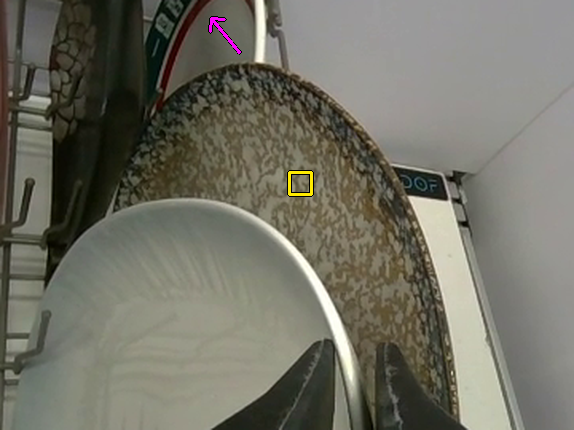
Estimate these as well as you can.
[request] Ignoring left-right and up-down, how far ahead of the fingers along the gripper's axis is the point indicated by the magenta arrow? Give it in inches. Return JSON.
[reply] {"result_in": 12.0}
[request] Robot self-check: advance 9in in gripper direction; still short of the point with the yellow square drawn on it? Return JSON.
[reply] {"result": false}
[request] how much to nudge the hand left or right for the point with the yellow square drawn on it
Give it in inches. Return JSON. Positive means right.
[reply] {"right_in": -1.1}
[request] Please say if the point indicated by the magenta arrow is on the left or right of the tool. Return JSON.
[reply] {"result": "left"}
